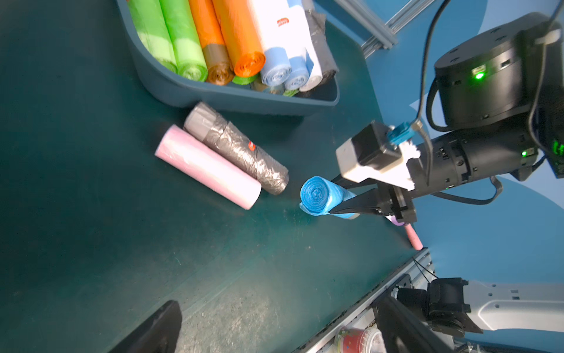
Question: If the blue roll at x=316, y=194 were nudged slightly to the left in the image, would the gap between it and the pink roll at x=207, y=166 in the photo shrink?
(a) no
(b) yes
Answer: b

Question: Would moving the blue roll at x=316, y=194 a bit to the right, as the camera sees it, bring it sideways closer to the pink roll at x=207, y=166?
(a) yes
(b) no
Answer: b

